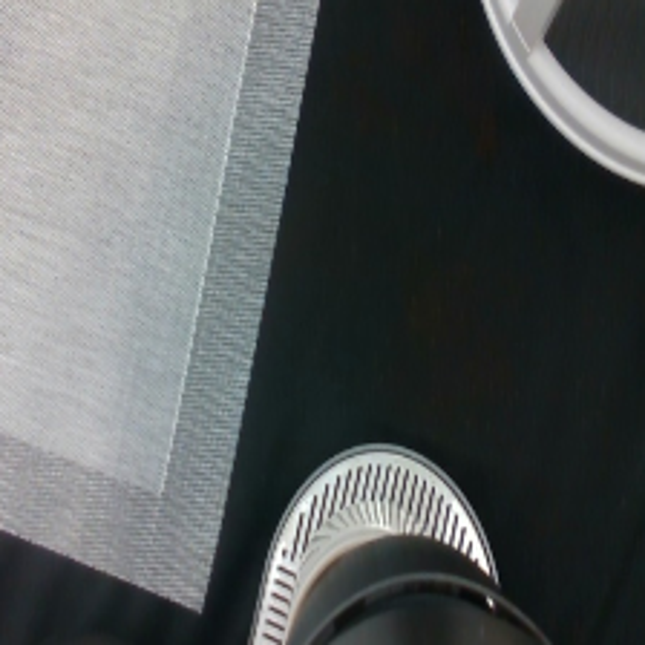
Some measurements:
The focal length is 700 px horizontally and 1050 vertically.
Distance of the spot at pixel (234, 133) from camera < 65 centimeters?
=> Yes.
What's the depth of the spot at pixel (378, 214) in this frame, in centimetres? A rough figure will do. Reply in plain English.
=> About 48 centimeters from the camera.
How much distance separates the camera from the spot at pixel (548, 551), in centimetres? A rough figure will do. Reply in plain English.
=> 46 centimeters.
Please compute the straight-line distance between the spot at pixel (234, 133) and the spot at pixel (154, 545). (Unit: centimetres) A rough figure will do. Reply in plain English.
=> My estimate is 19 centimeters.
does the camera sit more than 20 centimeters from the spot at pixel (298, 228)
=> Yes.
